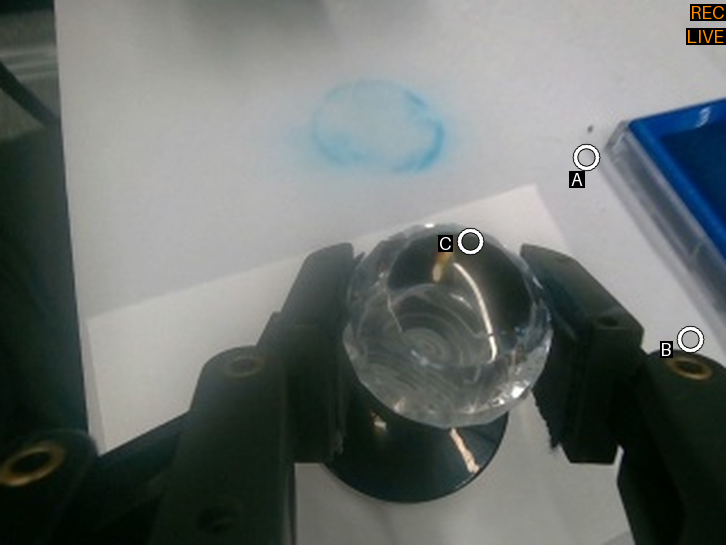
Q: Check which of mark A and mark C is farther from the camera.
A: mark A
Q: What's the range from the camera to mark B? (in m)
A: approx. 0.148 meters
